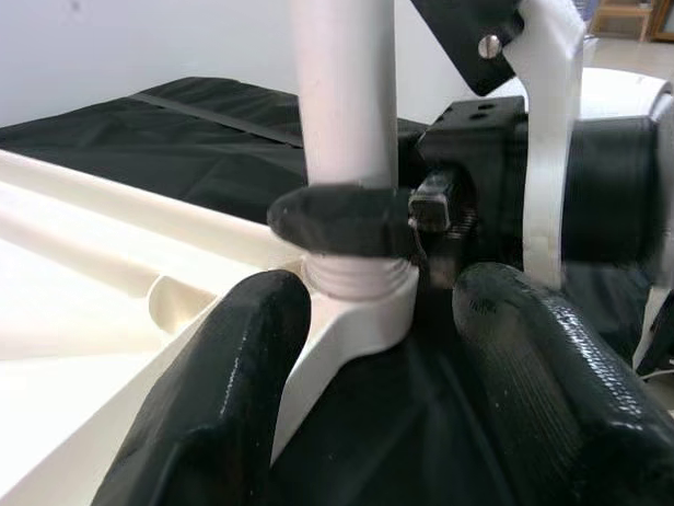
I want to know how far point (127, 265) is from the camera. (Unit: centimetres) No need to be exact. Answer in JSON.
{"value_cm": 25}
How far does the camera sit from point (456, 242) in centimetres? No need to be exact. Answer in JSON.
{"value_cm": 14}
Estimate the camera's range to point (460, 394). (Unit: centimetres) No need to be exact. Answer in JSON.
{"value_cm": 18}
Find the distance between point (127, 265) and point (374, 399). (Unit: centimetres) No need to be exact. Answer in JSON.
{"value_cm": 16}
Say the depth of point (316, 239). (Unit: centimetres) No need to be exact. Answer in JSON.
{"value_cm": 16}
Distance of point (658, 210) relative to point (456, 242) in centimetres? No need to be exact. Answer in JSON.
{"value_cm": 5}
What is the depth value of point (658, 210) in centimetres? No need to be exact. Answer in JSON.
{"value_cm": 12}
